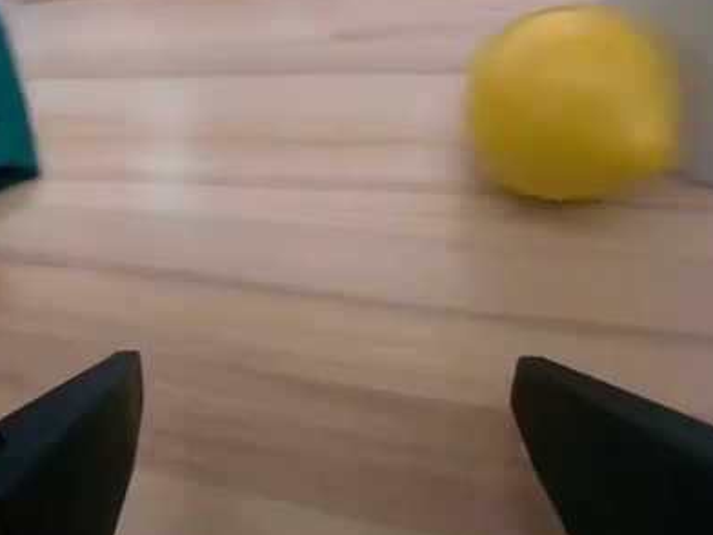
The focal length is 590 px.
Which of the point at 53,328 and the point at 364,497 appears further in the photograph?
the point at 53,328

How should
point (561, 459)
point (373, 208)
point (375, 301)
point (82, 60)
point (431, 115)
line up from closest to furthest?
1. point (561, 459)
2. point (375, 301)
3. point (373, 208)
4. point (431, 115)
5. point (82, 60)

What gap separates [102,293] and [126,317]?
0.041ft

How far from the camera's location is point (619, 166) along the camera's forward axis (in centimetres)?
13.6

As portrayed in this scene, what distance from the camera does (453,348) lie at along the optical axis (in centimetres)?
13.9

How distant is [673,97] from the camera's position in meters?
0.14

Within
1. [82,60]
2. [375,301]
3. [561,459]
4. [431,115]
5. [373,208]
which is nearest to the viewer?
[561,459]

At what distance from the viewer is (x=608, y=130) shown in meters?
0.13

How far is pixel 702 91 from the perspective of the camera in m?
0.15

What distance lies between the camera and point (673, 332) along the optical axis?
5.44 inches

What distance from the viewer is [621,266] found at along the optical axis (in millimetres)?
150

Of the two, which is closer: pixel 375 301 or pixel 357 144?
pixel 375 301

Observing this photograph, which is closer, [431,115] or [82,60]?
[431,115]

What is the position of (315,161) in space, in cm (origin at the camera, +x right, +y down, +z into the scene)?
(-1.3, -3.3, 18.4)

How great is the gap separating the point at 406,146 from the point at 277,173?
0.04m

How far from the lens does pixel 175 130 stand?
0.657ft

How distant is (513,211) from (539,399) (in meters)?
0.07

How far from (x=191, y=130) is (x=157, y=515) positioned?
130 mm

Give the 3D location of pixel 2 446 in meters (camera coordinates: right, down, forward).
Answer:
(-0.041, 0.021, 0.063)

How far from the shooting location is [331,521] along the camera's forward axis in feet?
0.38

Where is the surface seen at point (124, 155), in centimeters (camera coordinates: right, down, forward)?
(-7.9, -3.8, 19.4)

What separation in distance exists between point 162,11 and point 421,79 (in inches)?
5.16
